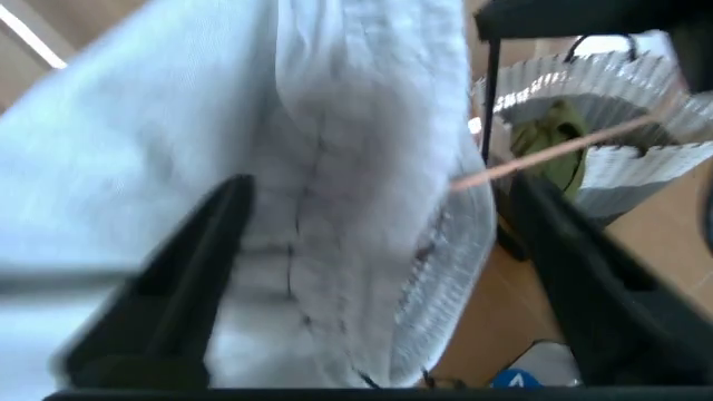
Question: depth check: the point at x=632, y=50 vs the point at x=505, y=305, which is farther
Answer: The point at x=505, y=305.

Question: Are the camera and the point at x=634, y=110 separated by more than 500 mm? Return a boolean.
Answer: True

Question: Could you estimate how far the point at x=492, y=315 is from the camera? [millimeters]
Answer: 1036 mm.

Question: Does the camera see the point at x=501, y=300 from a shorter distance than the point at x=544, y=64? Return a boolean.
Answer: False

